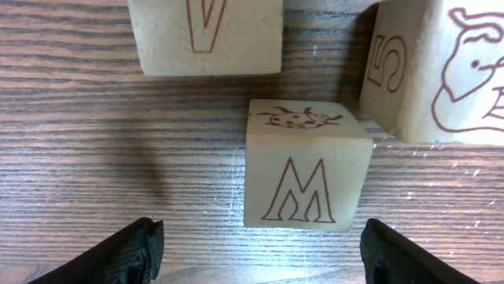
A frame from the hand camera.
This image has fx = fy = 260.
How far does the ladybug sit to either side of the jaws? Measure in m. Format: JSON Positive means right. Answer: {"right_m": 0.014}
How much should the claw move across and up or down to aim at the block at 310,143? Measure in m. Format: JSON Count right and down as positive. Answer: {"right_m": 0.015, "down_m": -0.045}
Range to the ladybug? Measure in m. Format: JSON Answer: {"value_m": 0.070}
